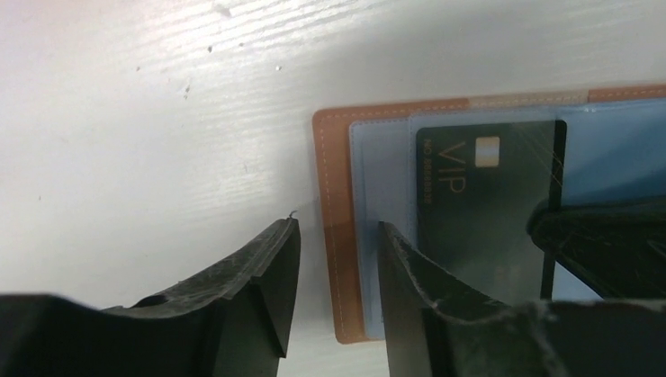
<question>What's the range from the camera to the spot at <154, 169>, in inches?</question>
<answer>6in</answer>
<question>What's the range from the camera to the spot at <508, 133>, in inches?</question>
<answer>6in</answer>
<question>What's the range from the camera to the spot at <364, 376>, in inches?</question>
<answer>7in</answer>
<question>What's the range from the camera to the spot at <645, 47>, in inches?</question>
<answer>5in</answer>
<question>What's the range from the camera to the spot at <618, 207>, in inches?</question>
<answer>5in</answer>
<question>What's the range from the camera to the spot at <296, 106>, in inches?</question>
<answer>6in</answer>
